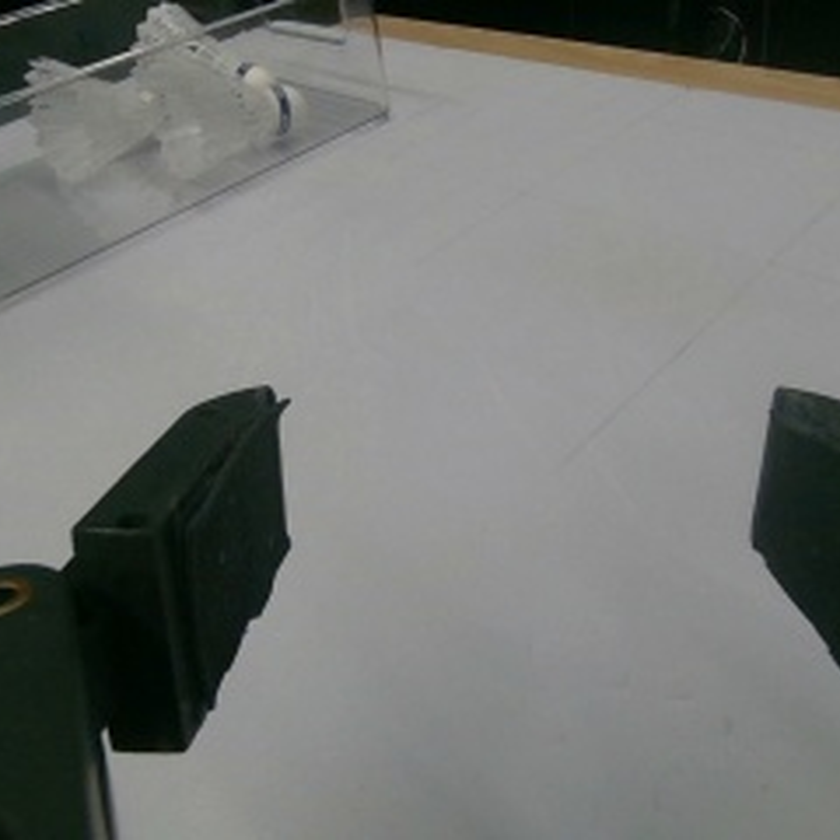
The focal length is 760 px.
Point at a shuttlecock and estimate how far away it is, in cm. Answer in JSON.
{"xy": [92, 117], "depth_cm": 40.0}
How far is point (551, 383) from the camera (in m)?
0.30
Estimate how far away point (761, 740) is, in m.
0.19
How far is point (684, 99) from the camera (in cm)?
50.4
